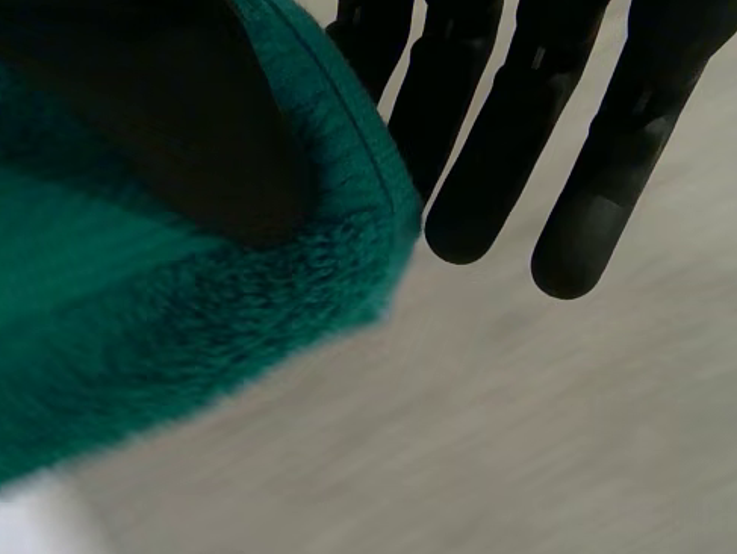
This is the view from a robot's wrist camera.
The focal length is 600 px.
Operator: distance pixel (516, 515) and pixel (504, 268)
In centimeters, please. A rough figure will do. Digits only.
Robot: 20
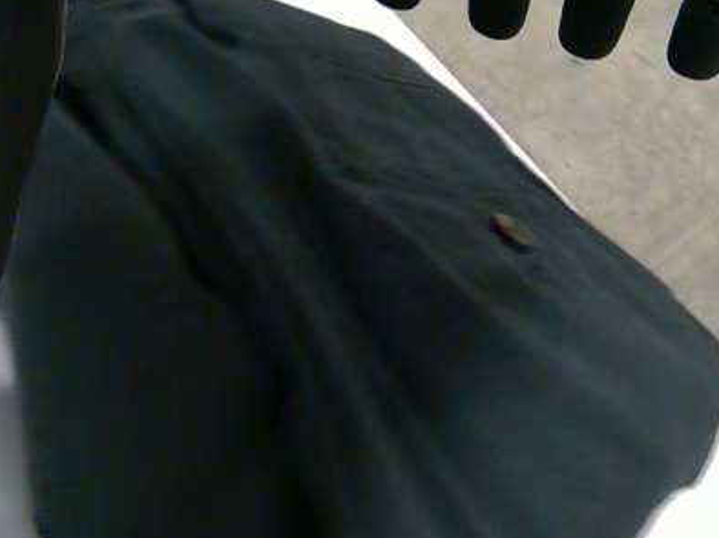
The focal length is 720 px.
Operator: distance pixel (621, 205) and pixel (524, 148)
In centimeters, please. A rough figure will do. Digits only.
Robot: 12
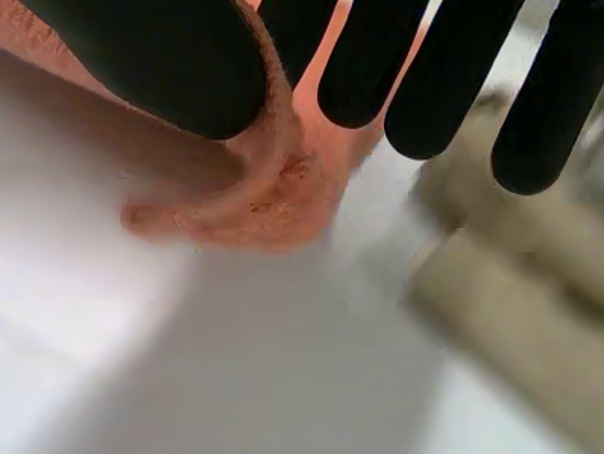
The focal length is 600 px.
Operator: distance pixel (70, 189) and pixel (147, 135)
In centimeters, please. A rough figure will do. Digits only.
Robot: 5
